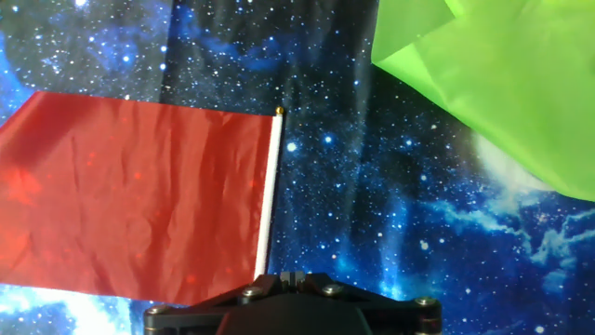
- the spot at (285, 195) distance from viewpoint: 42.9 centimeters
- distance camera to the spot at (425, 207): 42.8 centimeters
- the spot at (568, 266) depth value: 42.5 centimeters
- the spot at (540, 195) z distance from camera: 42.7 centimeters
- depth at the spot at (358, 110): 43.0 centimeters
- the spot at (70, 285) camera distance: 42.8 centimeters
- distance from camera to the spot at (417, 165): 42.8 centimeters
